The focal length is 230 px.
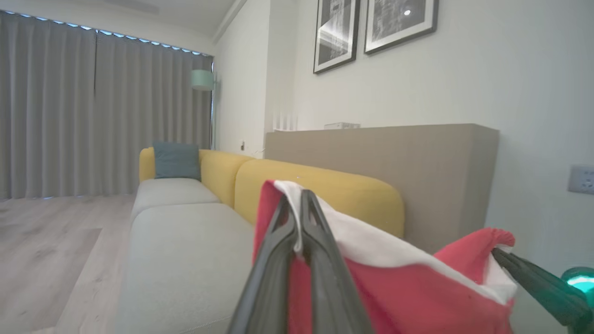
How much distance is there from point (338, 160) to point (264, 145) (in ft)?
3.058

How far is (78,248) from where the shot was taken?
1458mm

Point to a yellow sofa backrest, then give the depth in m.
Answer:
[325, 190], 0.838 m

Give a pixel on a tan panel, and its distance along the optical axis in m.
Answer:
[394, 163], 0.915 m

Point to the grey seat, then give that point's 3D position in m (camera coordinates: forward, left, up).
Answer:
(185,250), at (0.821, 0.406, -0.270)

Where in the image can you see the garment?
(399, 287)

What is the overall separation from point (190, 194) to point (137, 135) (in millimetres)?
1995

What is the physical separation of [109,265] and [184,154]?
4.787ft

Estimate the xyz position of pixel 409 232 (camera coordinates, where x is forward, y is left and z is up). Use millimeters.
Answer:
(866, -434, -212)

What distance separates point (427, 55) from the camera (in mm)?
1056

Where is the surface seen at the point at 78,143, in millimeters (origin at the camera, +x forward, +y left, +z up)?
(2674, 2682, 418)

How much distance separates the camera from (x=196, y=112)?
342.1 cm

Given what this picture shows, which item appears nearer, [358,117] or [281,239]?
[281,239]

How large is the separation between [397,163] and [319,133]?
53.9 centimetres

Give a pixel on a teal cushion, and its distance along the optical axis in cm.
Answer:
[176, 160], 246.7 cm

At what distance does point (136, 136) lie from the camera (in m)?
3.017

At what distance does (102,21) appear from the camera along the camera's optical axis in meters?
2.641

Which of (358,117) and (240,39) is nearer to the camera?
(358,117)

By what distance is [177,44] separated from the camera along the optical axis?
10.358 ft

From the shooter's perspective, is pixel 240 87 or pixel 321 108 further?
pixel 240 87

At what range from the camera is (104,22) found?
2651mm

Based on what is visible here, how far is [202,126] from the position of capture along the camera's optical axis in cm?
348.6
